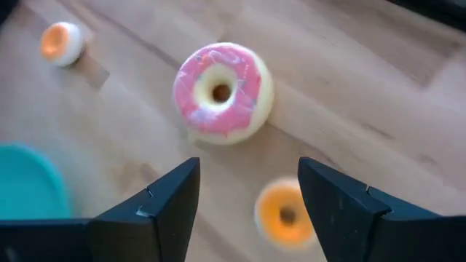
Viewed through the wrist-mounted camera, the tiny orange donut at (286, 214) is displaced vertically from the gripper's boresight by 0.059 m down.
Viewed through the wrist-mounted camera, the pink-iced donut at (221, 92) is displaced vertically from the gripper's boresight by 0.016 m up.
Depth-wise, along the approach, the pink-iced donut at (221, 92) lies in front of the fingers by 0.099 m.
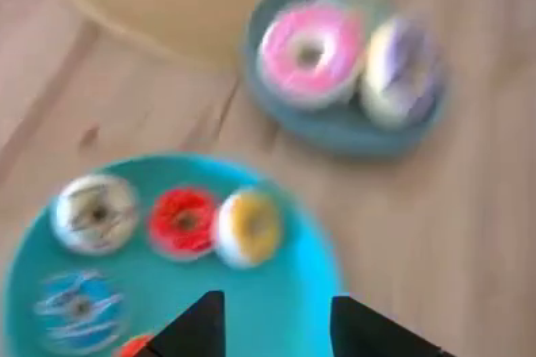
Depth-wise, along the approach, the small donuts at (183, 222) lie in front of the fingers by 0.194 m.
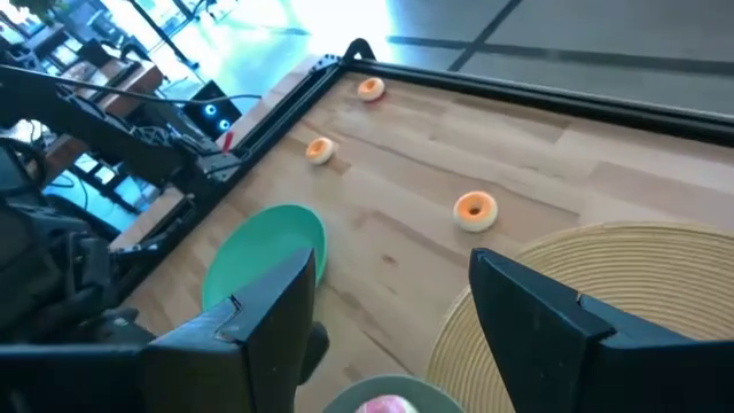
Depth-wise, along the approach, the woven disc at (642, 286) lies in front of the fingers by 0.179 m.
